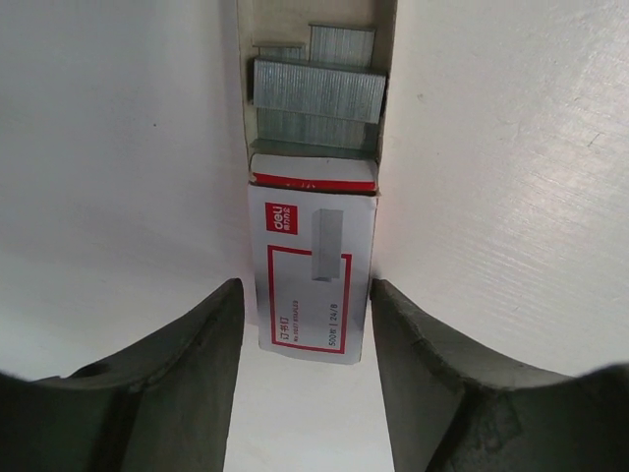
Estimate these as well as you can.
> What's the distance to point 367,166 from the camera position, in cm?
I'd estimate 12.2 centimeters.
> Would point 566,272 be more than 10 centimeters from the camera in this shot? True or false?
true
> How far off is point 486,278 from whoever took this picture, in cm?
14.3 centimeters, roughly.
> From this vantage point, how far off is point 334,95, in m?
I'd say 0.117 meters.
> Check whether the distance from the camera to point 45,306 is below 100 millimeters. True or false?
false
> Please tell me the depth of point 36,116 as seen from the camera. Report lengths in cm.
Depth: 13.5 centimeters.
